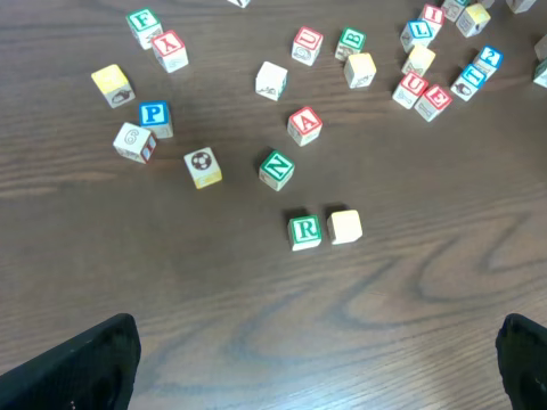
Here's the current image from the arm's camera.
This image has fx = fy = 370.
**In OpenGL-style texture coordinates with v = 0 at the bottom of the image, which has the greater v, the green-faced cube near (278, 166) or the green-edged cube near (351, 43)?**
the green-edged cube

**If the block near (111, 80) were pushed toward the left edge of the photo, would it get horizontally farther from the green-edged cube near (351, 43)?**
yes

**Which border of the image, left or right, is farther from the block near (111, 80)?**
right

